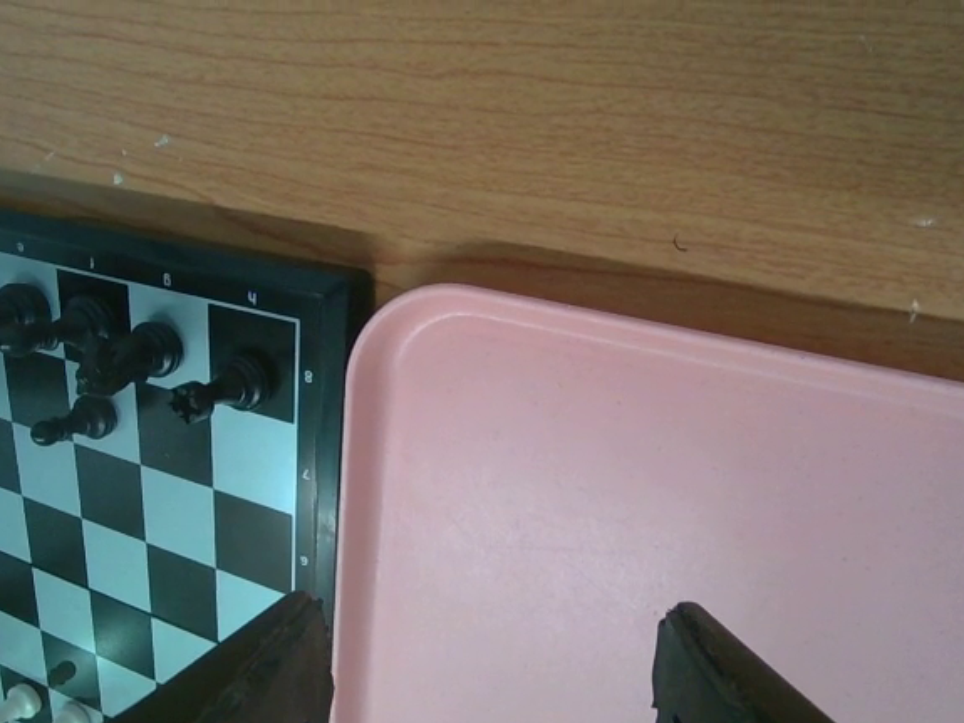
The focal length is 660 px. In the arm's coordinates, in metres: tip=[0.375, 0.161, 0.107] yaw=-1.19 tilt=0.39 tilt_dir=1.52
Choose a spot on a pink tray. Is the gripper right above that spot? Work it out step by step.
Pink tray: at (565, 470)
Where the gripper would land: (618, 435)
Error right in the image: about -0.014 m
Error up in the image: about -0.013 m
Image right, in the arm's axes = (cos(yaw), sin(yaw)) = (cos(-1.19), sin(-1.19)) = (0.372, -0.928)
Image up, in the arm's axes = (-sin(yaw), cos(yaw)) = (0.928, 0.372)
Move = error right * image right + error up * image up = -0.014 * (0.372, -0.928) + (-0.013) * (0.928, 0.372) = (-0.017, 0.008) m
New position = tip + move = (0.375, 0.161) + (-0.017, 0.008) = (0.358, 0.169) m
Length of the move = sqrt((-0.017)^2 + 0.008^2) = 0.019 m
Lined up (within 0.02 m)? 0.019 < 0.02, so yes
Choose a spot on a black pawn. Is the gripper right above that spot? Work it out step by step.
Black pawn: at (93, 418)
Where the gripper would land: (618, 435)
Error right in the image: about -0.171 m
Error up in the image: about -0.009 m (as if seen from straight overhead; perspective puts the point's pixel above the landing spot)
Image right, in the arm's axes = (cos(yaw), sin(yaw)) = (cos(-1.19), sin(-1.19)) = (0.372, -0.928)
Image up, in the arm's axes = (-sin(yaw), cos(yaw)) = (0.928, 0.372)
Move = error right * image right + error up * image up = -0.171 * (0.372, -0.928) + (-0.009) * (0.928, 0.372) = (-0.072, 0.155) m
New position = tip + move = (0.375, 0.161) + (-0.072, 0.155) = (0.303, 0.316) m
Length of the move = sqrt((-0.072)^2 + 0.155^2) = 0.171 m
Lined up (within 0.02 m)? 0.171 >= 0.02, so no
